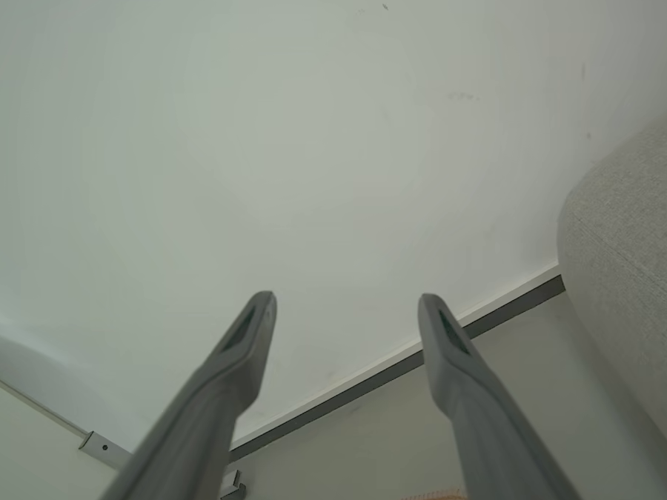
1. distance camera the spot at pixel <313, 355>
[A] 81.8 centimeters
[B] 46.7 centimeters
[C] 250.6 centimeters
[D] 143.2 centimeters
A
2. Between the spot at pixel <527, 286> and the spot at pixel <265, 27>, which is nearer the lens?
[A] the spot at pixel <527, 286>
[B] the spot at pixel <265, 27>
B
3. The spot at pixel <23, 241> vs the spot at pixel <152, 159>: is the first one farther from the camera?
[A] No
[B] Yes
B
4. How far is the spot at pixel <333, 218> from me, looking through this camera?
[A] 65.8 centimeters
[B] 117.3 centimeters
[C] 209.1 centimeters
A
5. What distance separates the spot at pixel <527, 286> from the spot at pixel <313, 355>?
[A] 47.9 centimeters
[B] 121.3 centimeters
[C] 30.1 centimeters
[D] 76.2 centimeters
A
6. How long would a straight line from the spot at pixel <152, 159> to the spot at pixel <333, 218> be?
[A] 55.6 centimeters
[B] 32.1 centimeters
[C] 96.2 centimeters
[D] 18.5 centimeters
B
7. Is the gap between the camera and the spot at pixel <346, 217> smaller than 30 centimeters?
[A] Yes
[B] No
B
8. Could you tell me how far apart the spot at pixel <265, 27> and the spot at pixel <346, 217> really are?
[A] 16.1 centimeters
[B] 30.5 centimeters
B
